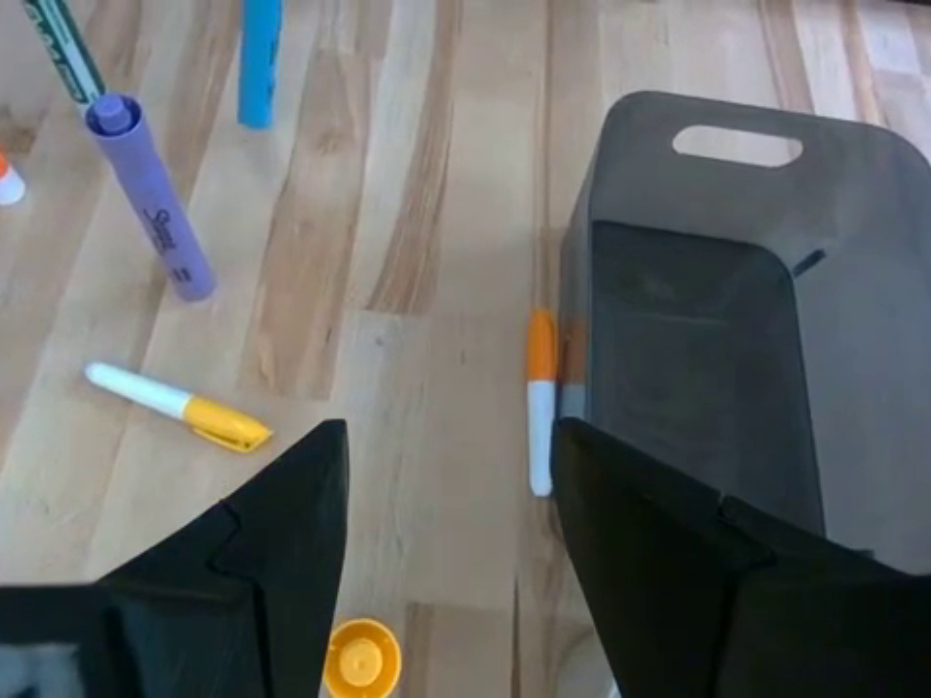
The left-right offset of the orange marker at (542, 398) with respect to the end effector is 5.1 centimetres to the right.
The left-right offset of the yellow cap at (355, 660) with respect to the end effector is 2.9 centimetres to the left.
Moving straight along its axis, the tool tip reaches the level of the yellow cap at (355, 660) after 8.9 centimetres.
Along where the gripper points, the separation between its tips and the orange marker at (542, 398) is 16.4 centimetres.
